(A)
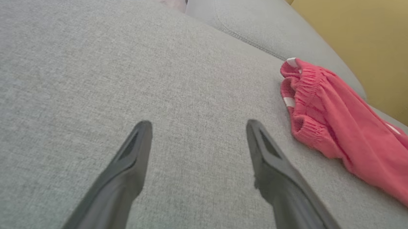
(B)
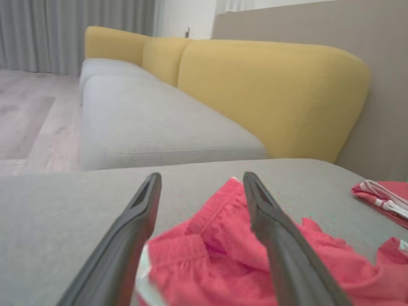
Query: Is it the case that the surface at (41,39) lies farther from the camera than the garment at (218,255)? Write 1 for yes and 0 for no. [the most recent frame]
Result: 1
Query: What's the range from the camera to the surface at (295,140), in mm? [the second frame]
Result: around 712 mm
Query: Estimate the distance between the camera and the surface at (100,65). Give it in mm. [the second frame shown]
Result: around 1658 mm
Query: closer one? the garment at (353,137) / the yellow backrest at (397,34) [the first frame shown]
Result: the garment
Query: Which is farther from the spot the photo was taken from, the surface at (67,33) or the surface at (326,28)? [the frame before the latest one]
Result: the surface at (326,28)
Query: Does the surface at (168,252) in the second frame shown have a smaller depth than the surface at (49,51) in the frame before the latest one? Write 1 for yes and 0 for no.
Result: 1
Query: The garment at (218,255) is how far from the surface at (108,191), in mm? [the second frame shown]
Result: around 175 mm
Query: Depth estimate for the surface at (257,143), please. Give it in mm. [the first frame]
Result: around 94 mm
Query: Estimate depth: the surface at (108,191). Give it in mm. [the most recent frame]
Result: around 272 mm
